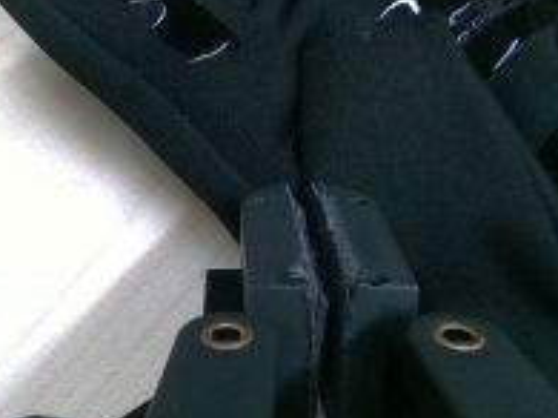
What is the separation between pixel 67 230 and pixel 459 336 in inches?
2.92

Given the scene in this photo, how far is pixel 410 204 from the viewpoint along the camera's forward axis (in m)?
0.10

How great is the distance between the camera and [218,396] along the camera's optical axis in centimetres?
6.2

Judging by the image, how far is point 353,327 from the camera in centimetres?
7.5

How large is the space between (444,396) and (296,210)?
39mm

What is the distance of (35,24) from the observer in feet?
0.33

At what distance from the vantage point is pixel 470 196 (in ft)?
0.33

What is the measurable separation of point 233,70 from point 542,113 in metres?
0.06

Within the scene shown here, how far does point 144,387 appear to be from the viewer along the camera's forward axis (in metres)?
0.11

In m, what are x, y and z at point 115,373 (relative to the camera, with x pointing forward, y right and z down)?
(0.108, -0.029, 0.029)

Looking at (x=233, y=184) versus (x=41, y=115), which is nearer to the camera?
(x=233, y=184)

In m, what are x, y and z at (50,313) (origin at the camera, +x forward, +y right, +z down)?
(0.109, -0.041, 0.019)

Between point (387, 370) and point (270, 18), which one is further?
point (270, 18)

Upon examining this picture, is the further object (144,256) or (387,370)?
(144,256)

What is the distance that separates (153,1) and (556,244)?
7.7 cm

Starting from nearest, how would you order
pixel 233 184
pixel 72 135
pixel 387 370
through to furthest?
pixel 387 370, pixel 233 184, pixel 72 135

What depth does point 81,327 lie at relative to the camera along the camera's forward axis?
0.359 feet

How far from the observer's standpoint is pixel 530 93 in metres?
0.12

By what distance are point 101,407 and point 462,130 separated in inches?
3.05

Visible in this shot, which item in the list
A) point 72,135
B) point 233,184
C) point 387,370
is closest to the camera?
point 387,370

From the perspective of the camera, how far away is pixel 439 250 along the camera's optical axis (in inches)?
3.93

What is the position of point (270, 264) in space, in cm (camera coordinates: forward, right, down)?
(8.1, -0.1, 0.7)
